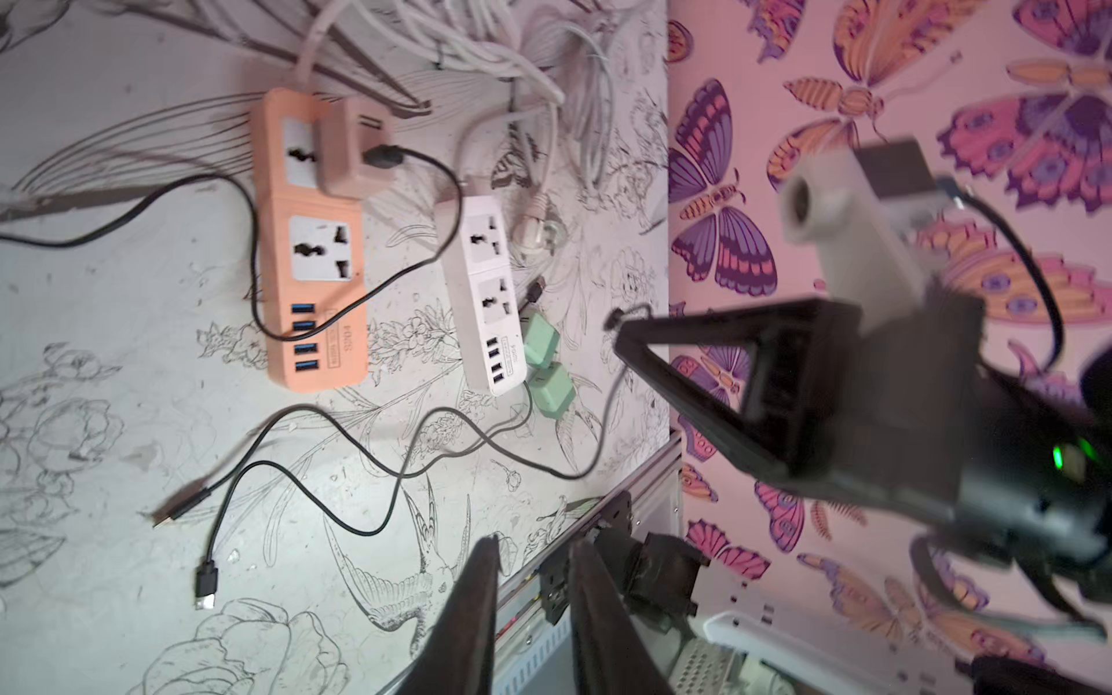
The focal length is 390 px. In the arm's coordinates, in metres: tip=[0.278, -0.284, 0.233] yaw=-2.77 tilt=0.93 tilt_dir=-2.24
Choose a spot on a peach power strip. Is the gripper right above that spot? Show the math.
Peach power strip: pixel (310, 225)
Spot straight below the gripper: (265, 416)
Gap right in the image: about 0.017 m
Gap up in the image: about 0.107 m
Image right, in the arm's axes = (cos(yaw), sin(yaw)) = (cos(-2.77), sin(-2.77)) = (-0.932, -0.363)
Image up, in the arm's axes = (-sin(yaw), cos(yaw)) = (0.363, -0.932)
Move = gap right * image right + gap up * image up = 0.017 * (-0.932, -0.363) + 0.107 * (0.363, -0.932) = (0.023, -0.106) m
Goal = tip + move = (0.278, -0.284) + (0.023, -0.106) = (0.301, -0.390) m
Length of the move = sqrt(0.023^2 + (-0.106)^2) = 0.108 m
Lined up (within 0.02 m)? 0.108 >= 0.02, so no
